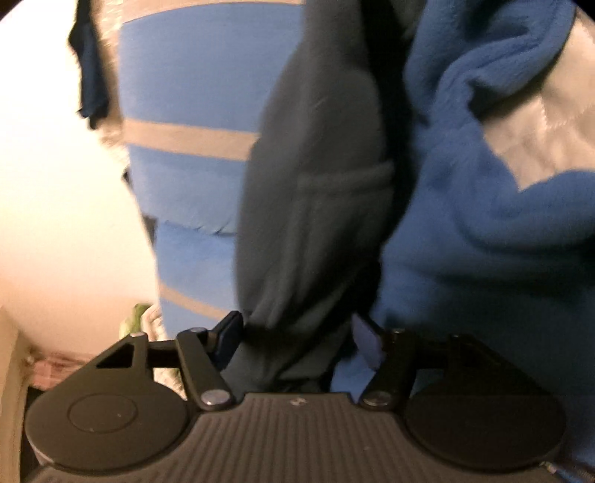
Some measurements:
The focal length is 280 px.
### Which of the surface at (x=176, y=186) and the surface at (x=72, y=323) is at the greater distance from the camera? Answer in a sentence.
Of the pair the surface at (x=176, y=186) and the surface at (x=72, y=323), the one farther out is the surface at (x=72, y=323).

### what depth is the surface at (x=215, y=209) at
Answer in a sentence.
The distance from the camera to the surface at (x=215, y=209) comes out to 16.7 inches.

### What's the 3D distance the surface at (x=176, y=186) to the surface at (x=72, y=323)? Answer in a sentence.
The vector from the surface at (x=176, y=186) to the surface at (x=72, y=323) has a length of 54.2 inches.

